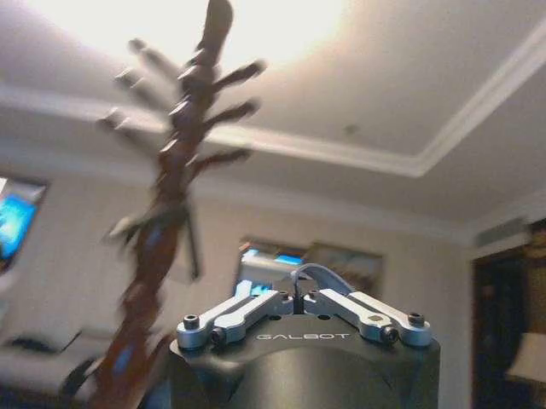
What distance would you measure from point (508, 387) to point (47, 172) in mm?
4613

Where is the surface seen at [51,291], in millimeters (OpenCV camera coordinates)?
(-2035, 758, 3045)

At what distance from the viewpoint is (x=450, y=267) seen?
3.250m

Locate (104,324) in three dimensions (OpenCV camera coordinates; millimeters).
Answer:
(-1505, 1022, 2958)

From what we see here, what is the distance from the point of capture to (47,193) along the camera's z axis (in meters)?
3.285

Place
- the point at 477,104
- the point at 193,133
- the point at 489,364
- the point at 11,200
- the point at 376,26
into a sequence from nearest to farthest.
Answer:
the point at 193,133 → the point at 376,26 → the point at 477,104 → the point at 489,364 → the point at 11,200

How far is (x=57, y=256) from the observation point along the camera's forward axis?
122.67 inches

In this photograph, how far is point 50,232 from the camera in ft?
10.472

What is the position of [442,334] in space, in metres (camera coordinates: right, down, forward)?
(1.587, 1.190, 3.165)

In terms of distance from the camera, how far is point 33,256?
3.125 m

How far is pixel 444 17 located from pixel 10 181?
388.8cm

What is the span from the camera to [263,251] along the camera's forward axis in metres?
3.232

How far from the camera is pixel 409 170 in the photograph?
2.559 m

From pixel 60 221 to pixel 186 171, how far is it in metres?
3.177

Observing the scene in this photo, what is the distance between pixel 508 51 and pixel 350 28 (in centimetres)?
77.3

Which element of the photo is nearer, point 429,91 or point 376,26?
point 376,26

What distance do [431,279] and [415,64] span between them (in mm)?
2198

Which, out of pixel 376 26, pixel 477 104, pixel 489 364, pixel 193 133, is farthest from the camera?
pixel 489 364

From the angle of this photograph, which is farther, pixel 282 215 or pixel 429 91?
pixel 282 215

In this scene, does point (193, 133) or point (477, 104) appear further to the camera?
point (477, 104)

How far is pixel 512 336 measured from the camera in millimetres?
2764

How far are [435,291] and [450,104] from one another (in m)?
1.915

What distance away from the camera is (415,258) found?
3267 mm
